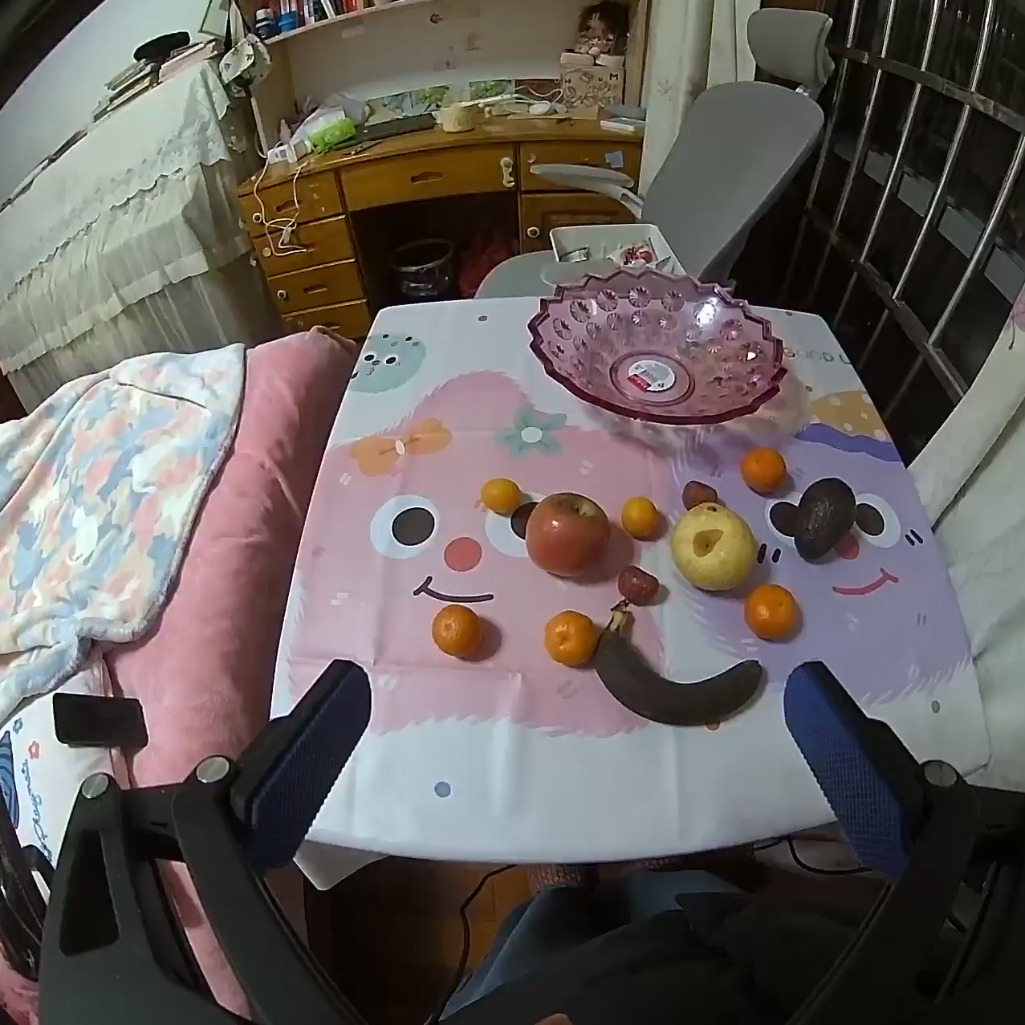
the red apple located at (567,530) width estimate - 6 centimeters
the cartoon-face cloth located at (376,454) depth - 48 centimeters
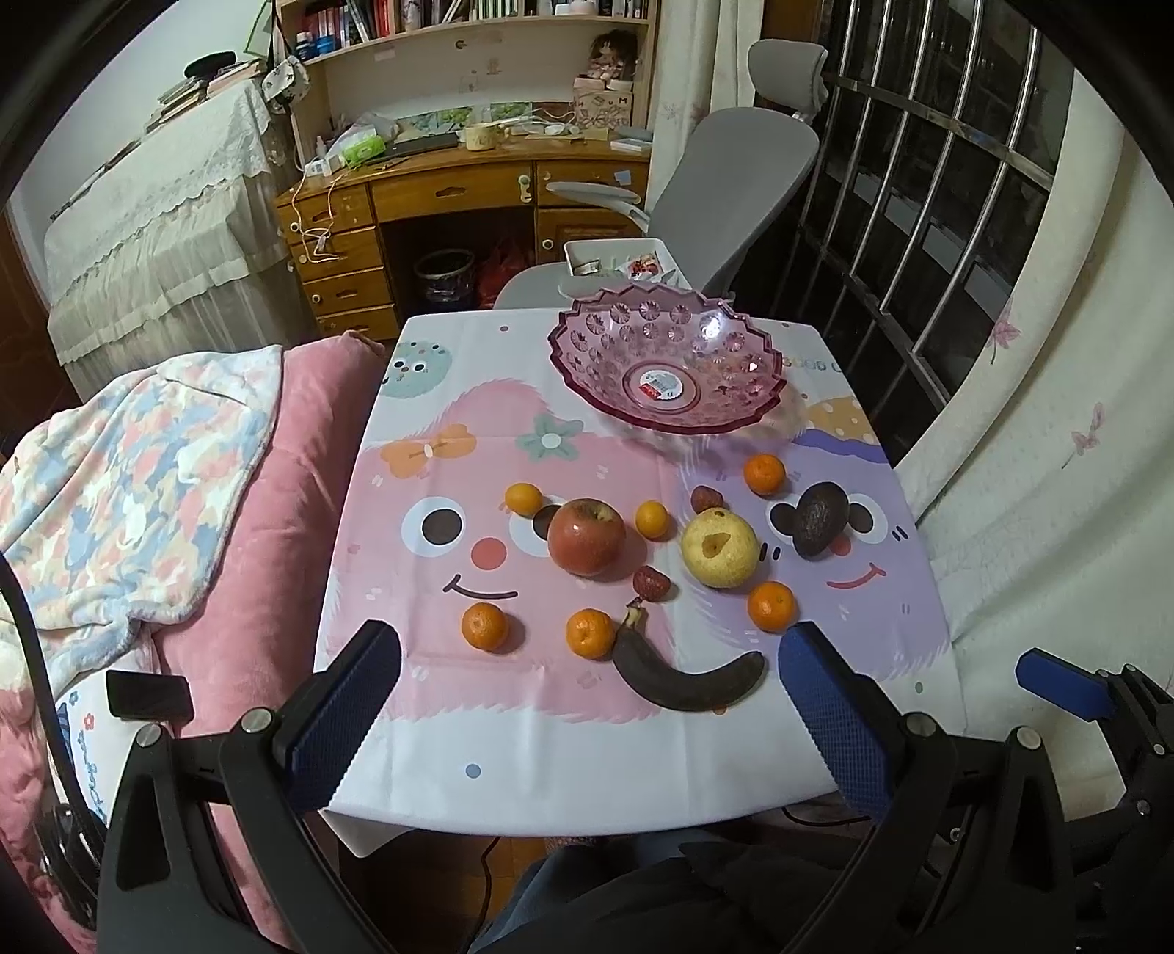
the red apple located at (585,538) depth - 37 centimeters
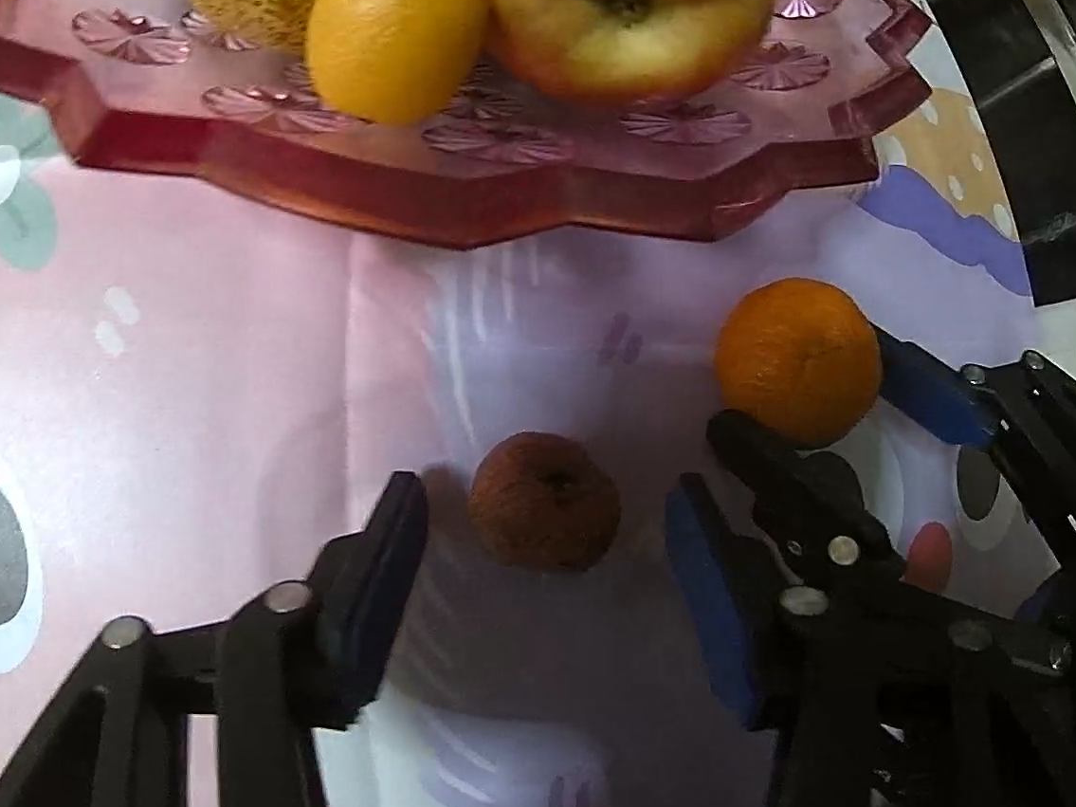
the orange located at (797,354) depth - 13 centimeters
